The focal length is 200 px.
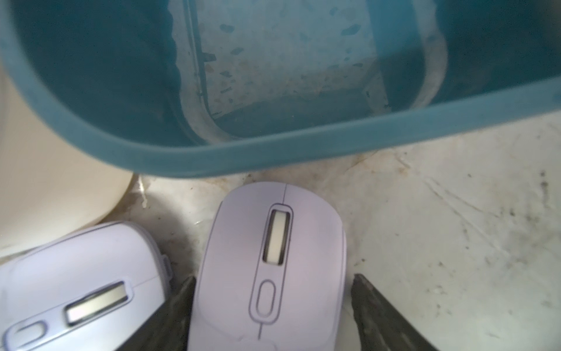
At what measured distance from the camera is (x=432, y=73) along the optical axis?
10.0cm

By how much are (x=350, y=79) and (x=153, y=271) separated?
0.128 m

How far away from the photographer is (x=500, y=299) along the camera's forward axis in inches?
3.67

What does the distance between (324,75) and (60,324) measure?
14.9 centimetres

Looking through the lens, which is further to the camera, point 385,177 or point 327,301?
point 385,177

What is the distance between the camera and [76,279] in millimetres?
77

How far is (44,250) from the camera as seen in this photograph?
0.262 feet

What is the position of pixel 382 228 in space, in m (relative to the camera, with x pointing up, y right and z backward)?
(-0.025, 0.053, -0.099)

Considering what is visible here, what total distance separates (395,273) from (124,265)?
0.406ft

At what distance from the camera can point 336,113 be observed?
0.102m

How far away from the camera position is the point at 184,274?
103mm

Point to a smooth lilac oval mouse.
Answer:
(270, 243)

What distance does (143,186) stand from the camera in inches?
4.27

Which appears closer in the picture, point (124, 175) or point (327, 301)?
point (327, 301)

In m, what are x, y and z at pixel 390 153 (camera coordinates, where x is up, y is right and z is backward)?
(0.010, 0.059, -0.102)

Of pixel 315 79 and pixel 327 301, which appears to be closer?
pixel 327 301

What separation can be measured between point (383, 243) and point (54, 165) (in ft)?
0.602

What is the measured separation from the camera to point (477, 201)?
97mm
